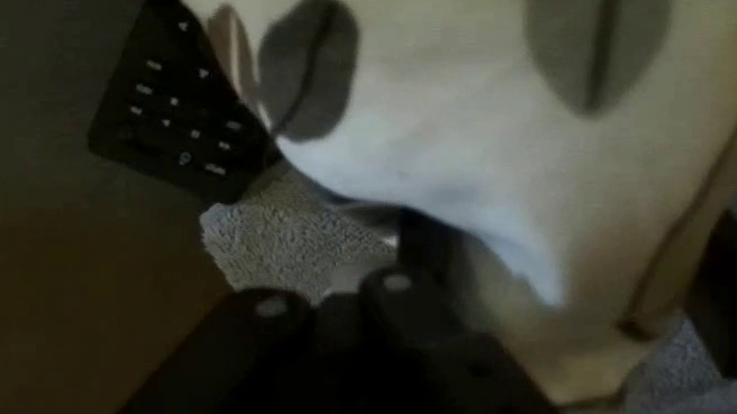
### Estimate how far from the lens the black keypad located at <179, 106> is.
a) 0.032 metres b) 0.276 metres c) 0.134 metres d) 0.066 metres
b

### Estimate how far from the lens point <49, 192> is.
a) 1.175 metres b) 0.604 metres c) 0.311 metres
c

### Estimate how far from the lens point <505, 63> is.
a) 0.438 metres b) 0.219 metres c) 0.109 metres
c

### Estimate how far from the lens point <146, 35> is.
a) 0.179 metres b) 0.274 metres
b

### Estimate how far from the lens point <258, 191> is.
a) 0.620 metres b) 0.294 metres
b

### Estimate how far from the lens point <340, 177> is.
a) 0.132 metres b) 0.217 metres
a

